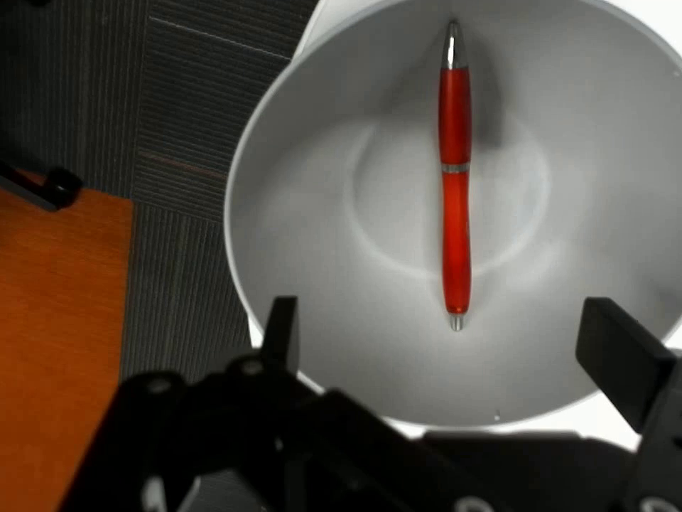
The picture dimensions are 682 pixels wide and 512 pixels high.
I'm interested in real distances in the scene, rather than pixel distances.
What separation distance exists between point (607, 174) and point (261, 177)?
0.468 feet

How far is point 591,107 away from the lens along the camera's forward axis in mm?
202

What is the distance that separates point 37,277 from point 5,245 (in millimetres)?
92

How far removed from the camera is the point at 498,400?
0.761 ft

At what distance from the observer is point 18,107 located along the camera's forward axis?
973mm

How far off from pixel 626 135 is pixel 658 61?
0.04m

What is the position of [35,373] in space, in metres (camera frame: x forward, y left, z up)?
(1.281, 0.753, -0.290)

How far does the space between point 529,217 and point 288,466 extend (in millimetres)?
184

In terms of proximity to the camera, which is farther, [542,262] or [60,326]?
[60,326]

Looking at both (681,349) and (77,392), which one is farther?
(77,392)

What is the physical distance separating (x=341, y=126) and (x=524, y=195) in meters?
0.09

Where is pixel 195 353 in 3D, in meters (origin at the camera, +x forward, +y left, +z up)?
(1.198, 0.336, -0.225)

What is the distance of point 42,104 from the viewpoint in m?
0.96

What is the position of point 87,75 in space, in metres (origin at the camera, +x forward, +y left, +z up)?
(0.933, 0.454, 0.323)

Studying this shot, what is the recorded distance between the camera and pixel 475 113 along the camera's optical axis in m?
0.22

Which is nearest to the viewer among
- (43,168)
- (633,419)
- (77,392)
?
(633,419)

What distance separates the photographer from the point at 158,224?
3.460ft

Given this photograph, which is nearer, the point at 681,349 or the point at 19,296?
the point at 681,349

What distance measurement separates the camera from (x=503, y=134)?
0.23m

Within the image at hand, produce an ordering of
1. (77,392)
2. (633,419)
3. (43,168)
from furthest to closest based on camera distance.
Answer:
(77,392), (43,168), (633,419)

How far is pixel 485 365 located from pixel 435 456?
17.5cm

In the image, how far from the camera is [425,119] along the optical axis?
225 millimetres

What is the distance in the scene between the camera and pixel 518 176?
23.4cm
